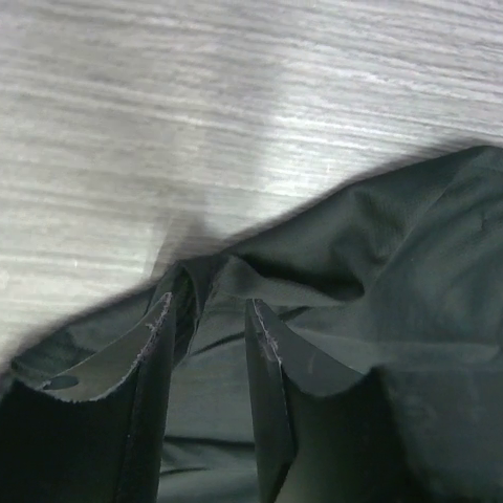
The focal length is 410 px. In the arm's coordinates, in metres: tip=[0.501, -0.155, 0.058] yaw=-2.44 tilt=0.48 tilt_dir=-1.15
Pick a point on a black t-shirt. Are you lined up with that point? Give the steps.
Black t-shirt: pixel (432, 272)
Where the gripper would land: (202, 263)
Gap right in the picture ≈ 0.114 m
Gap up in the picture ≈ -0.014 m
Picture right, in the arm's axes = (cos(yaw), sin(yaw)) = (cos(-2.44), sin(-2.44)) = (-0.764, -0.645)
Picture up, in the arm's axes = (-sin(yaw), cos(yaw)) = (0.645, -0.764)
Move = gap right · picture right + gap up · picture up = 0.114 · (-0.764, -0.645) + (-0.014) · (0.645, -0.764) = (-0.096, -0.063) m
New position = tip + move = (0.501, -0.155) + (-0.096, -0.063) = (0.405, -0.218) m
Distance to move = √((-0.096)² + (-0.063)²) = 0.115 m
Lined up (within 0.02 m)? 0.115 ≥ 0.02, so no
